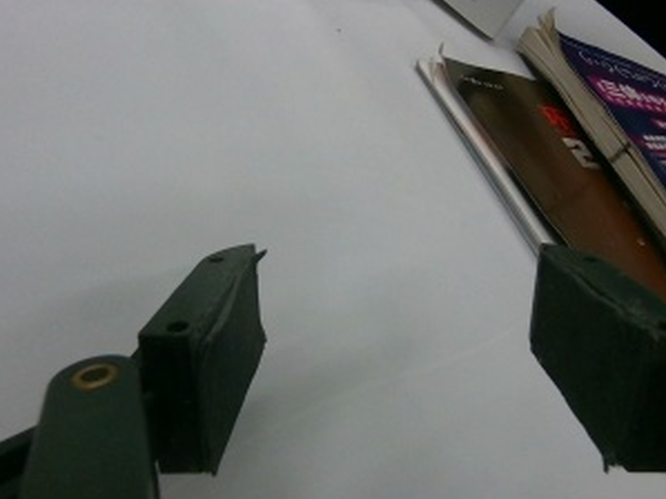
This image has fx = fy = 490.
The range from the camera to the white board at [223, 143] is 164 millimetres.
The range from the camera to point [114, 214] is 135 millimetres.
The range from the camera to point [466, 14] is 298 millimetres.
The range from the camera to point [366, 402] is 129 millimetres.
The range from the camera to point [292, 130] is 181 millimetres.
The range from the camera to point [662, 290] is 197 millimetres.
